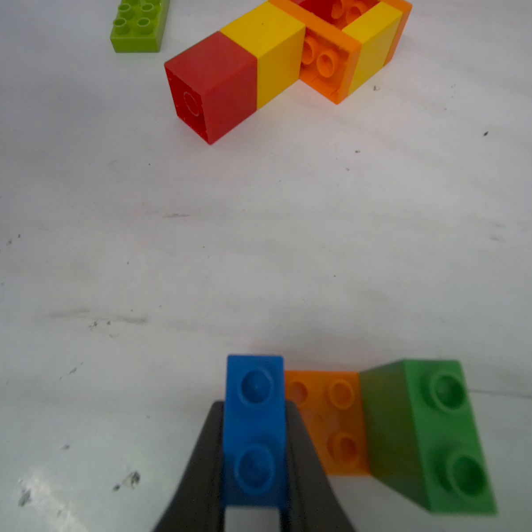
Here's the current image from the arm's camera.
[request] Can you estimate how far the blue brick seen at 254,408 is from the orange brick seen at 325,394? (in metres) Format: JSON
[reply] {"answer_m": 0.039}
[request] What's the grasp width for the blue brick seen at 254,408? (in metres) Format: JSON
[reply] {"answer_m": 0.016}
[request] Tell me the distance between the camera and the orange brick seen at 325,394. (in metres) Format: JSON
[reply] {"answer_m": 0.103}
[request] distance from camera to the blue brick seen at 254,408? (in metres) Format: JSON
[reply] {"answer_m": 0.075}
